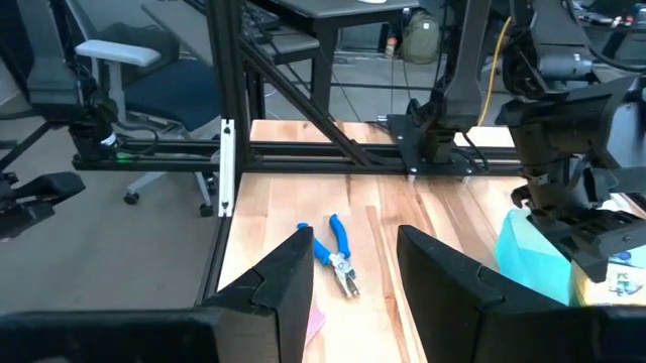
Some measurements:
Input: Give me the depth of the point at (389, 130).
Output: 0.706 metres or so.
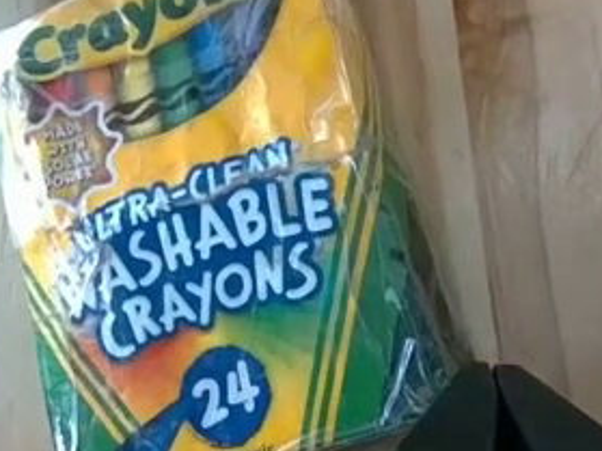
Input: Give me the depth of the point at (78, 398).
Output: 0.127 metres or so.
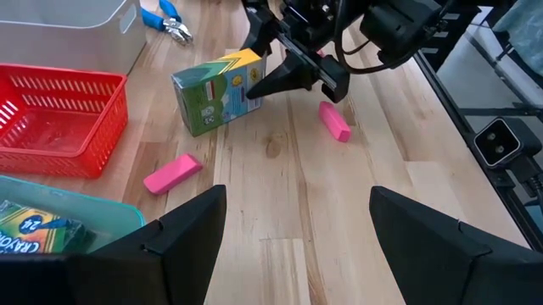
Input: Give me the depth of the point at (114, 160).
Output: 0.296 metres or so.
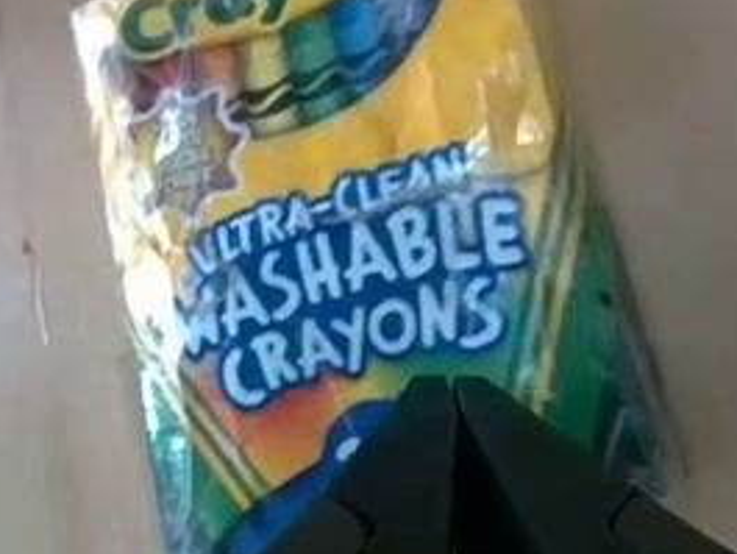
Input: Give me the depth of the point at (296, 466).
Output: 0.123 metres or so.
